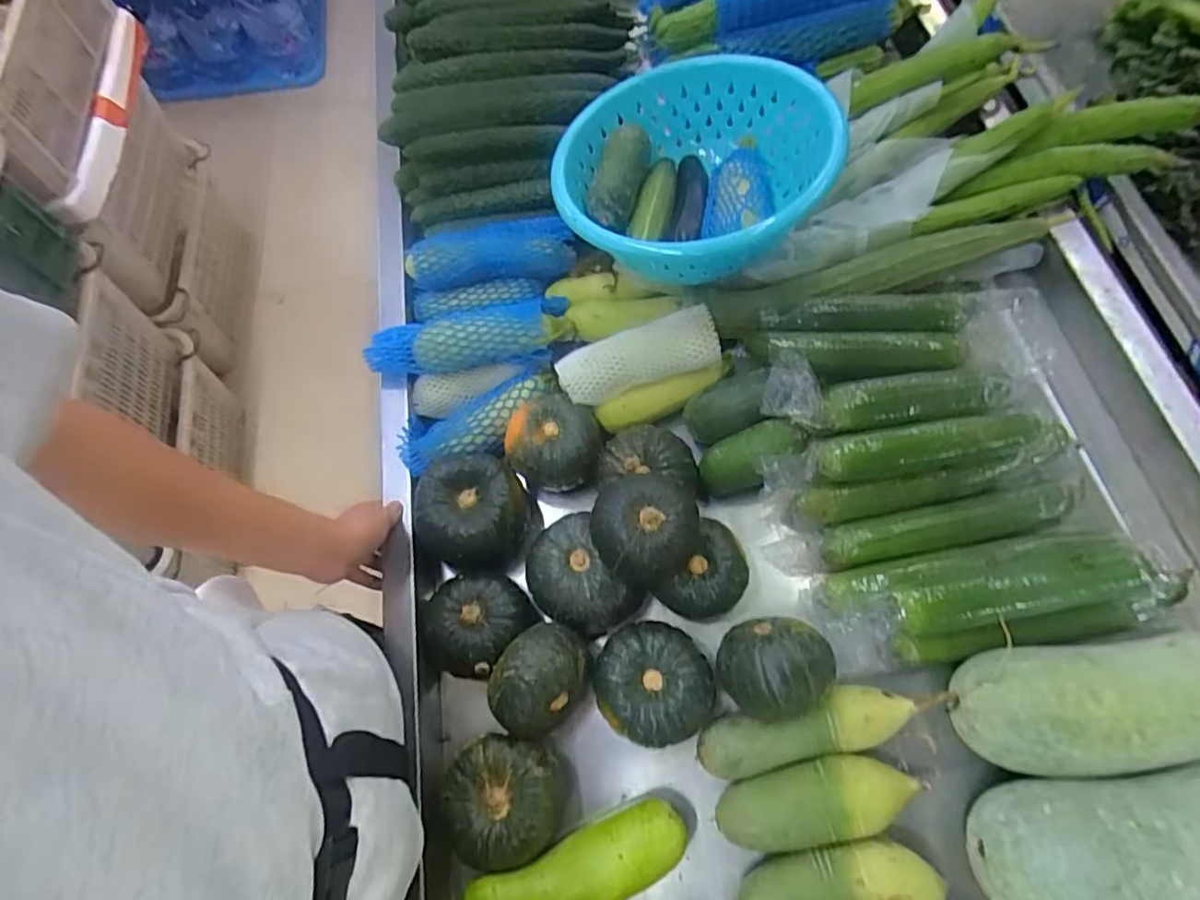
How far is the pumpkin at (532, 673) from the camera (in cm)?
58.0
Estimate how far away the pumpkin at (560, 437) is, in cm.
68.6
